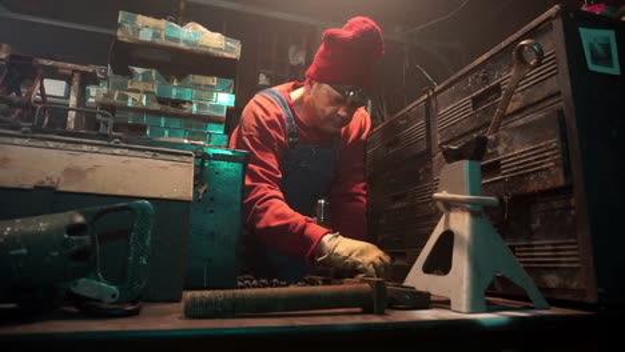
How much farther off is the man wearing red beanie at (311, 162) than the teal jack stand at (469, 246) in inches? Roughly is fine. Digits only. 28
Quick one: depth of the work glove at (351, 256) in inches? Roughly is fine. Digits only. 40
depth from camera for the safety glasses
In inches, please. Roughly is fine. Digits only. 52
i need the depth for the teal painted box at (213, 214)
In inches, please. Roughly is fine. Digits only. 37
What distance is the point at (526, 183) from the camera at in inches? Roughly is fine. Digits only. 32
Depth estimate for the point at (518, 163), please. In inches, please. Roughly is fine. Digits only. 33
